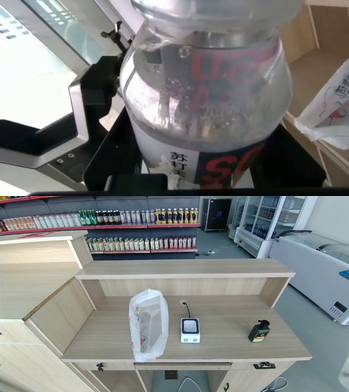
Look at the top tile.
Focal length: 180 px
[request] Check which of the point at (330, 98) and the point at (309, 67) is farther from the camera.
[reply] The point at (309, 67)
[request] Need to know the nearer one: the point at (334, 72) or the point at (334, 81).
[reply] The point at (334, 81)
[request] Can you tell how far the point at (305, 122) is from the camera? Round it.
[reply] Roughly 56 centimeters
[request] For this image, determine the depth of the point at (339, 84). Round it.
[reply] Roughly 54 centimeters
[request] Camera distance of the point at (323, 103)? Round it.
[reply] Roughly 54 centimeters
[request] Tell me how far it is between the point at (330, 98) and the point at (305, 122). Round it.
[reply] Roughly 10 centimeters
